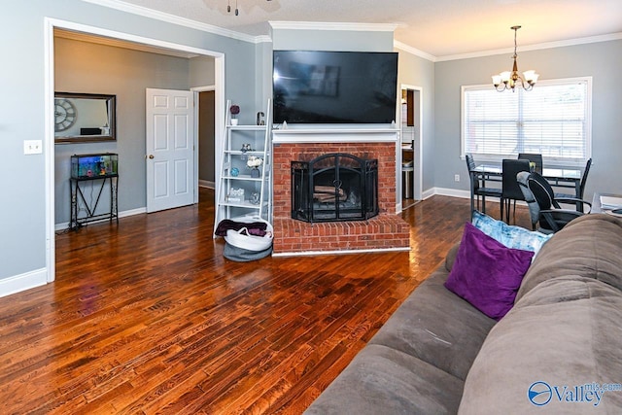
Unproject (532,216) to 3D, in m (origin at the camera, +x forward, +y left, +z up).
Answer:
(4.04, -2.14, -0.08)

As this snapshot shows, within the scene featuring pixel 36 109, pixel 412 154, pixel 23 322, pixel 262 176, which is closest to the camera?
pixel 23 322

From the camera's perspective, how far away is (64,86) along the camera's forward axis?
17.9 feet

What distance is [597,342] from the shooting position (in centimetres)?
83

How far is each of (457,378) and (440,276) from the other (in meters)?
0.98

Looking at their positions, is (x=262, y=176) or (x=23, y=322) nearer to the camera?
(x=23, y=322)

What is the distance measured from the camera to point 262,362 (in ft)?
7.82

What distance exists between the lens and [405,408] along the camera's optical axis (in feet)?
3.95

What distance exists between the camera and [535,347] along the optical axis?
878 millimetres

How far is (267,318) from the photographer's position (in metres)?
2.95

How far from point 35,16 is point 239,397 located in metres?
3.40

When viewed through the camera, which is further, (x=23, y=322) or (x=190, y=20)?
(x=190, y=20)

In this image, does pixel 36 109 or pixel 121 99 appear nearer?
pixel 36 109

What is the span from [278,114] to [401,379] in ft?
13.0

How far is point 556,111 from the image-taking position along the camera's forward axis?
21.6 feet

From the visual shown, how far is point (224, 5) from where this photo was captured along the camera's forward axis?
4188mm

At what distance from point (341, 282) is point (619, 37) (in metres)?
5.56

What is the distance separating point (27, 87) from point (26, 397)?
247cm

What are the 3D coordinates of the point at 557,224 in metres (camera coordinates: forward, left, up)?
(3.88, -2.28, -0.16)

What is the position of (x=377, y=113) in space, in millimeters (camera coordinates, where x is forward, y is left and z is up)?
(5086, -810, 1147)

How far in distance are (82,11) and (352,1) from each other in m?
2.49

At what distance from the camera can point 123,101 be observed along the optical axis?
6.20 metres

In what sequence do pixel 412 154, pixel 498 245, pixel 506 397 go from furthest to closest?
pixel 412 154 → pixel 498 245 → pixel 506 397
